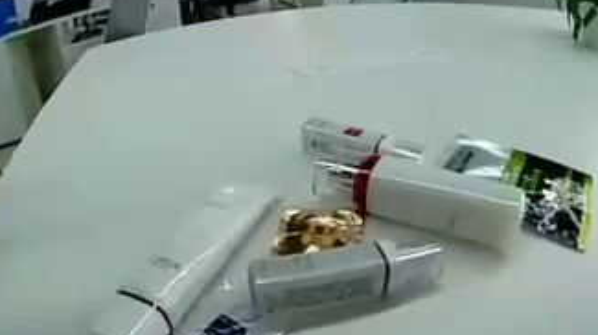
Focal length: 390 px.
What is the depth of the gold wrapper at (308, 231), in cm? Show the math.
Actual span ≈ 6.3 cm
Endpoints: (278, 231), (361, 231)
Apparent span = 361 - 278 = 83 px
Distance = focal length × actual span / apparent span = 390 × 6.3 / 83 = 29.6 cm
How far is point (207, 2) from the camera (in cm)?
288.8
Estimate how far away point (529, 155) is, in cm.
36.4
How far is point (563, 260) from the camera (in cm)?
25.1
